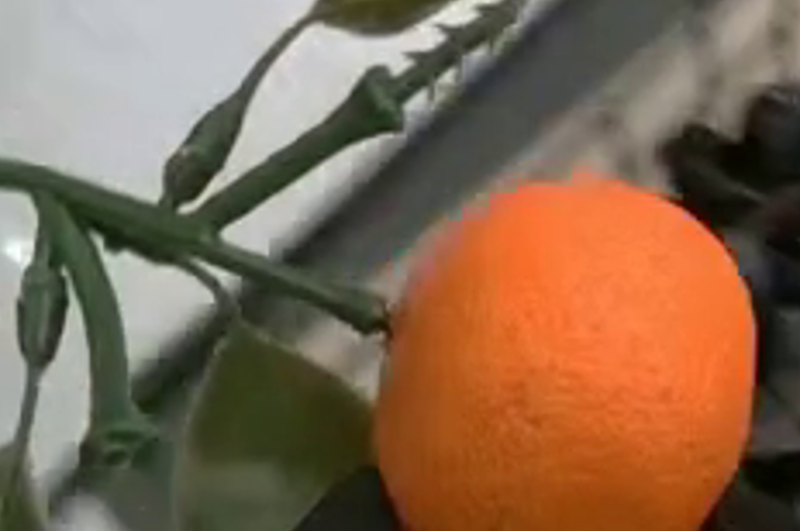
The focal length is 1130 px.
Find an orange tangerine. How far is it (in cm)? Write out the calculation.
Location: (567, 415)
Edge pixels: (380, 388), (747, 449)
Apparent span = sqrt((747 - 380)**2 + (449 - 388)**2) = 372 px
Physical span ~ 3.2 cm
Distance from the camera = focal length * physical span / apparent span = 1130 * 3.2 / 372 = 9.7 cm
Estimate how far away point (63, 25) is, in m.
0.349
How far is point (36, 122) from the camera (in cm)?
34.1
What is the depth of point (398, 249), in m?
0.309
